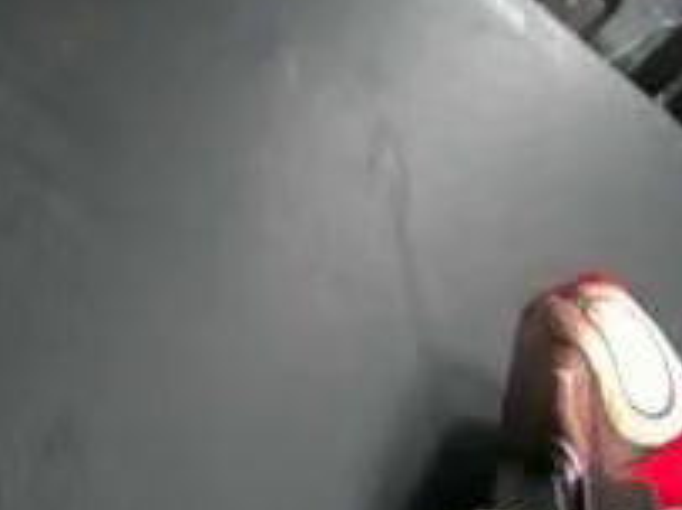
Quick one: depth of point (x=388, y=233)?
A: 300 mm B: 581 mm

A

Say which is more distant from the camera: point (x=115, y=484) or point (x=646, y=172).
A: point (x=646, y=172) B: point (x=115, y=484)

A

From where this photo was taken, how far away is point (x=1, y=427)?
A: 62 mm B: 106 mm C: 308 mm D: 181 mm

D

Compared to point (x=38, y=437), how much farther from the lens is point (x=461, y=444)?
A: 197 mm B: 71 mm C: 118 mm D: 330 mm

B

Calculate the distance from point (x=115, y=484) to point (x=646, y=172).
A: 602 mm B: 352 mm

B

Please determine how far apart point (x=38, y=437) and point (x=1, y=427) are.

6 mm

